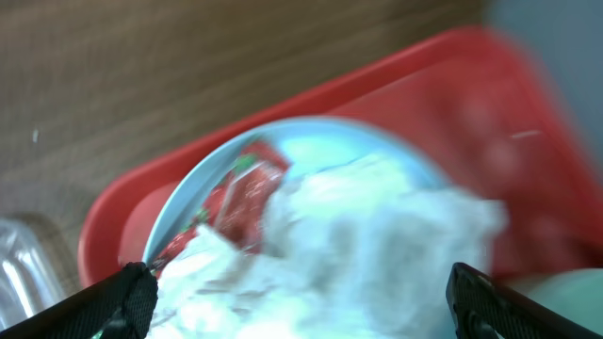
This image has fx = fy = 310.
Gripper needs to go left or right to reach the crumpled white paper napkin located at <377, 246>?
right

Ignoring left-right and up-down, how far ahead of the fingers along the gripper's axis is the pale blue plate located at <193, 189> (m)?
0.076 m

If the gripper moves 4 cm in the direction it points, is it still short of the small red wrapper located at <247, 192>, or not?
yes

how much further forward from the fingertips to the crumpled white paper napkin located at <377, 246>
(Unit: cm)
6.3 cm

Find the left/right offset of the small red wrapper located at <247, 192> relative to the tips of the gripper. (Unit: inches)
1.2 in left

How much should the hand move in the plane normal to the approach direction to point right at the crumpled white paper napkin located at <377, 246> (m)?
0.042 m right, 0.040 m down

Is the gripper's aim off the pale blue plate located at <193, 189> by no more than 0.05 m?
no

